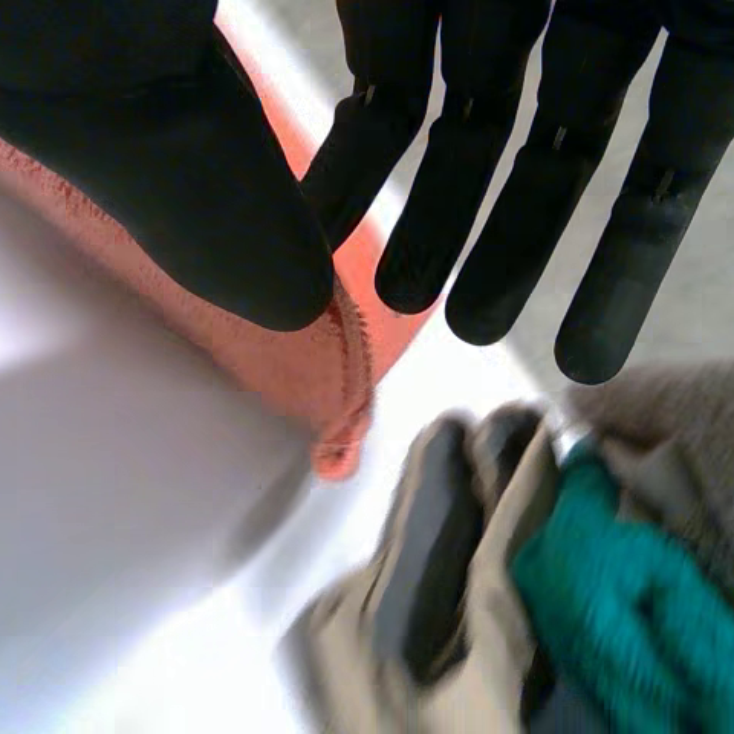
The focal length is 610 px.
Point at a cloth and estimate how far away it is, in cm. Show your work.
Position in the image: (627, 615)
Edge pixels: (582, 680), (700, 575)
Span in pixels = √((700 - 582)² + (680 - 575)²) = 158 px
True span ≈ 4.4 cm
Depth = focal length × true span / span in pixels = 610 × 4.4 / 158 = 17.0 cm
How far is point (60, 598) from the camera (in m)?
0.159
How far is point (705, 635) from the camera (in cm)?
15.7
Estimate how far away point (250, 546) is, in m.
0.210
